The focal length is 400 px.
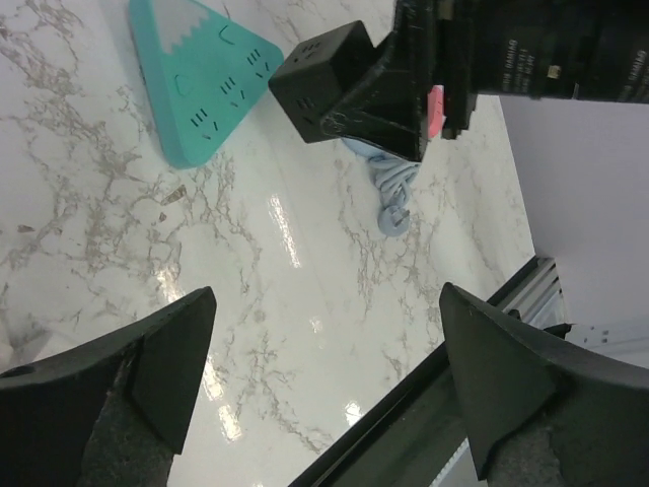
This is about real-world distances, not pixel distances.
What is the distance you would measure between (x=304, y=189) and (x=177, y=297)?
171mm

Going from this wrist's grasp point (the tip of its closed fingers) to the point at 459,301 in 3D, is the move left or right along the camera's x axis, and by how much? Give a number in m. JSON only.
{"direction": "right", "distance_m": 0.043}

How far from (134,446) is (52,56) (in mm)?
312

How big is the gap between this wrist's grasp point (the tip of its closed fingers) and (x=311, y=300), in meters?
0.276

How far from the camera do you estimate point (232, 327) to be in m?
0.362

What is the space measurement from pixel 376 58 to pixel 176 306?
24.7 cm

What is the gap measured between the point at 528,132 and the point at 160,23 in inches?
27.71

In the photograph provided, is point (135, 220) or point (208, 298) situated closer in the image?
point (208, 298)

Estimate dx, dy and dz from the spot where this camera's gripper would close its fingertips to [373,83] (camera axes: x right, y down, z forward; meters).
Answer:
(0.027, -0.115, 0.088)

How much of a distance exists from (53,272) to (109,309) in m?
0.046

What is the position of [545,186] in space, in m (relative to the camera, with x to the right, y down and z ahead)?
(0.428, -0.117, 0.787)

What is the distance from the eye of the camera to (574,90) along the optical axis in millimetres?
209

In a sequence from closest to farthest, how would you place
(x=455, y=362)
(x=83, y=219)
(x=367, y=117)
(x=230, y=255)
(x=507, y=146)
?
1. (x=455, y=362)
2. (x=367, y=117)
3. (x=83, y=219)
4. (x=230, y=255)
5. (x=507, y=146)

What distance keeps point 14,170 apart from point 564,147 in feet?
2.680

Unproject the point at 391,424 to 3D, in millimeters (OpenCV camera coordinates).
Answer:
(75, 220, 485)

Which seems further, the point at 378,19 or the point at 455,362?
the point at 378,19

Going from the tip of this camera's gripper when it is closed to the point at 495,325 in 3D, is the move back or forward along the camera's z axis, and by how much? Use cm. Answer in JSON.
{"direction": "back", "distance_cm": 4.8}

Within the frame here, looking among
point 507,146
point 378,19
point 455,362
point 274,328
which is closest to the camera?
point 455,362

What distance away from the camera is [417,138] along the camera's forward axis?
24.6 centimetres

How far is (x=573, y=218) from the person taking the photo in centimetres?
77.4

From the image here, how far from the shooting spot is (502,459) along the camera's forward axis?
96 millimetres

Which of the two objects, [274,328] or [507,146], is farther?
[507,146]

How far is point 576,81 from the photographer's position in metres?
0.204

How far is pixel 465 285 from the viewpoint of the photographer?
610mm

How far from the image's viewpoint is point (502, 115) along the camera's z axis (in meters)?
0.722

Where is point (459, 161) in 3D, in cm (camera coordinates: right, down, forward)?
(20.2, -13.0, 62.0)

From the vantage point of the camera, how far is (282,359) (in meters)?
0.394
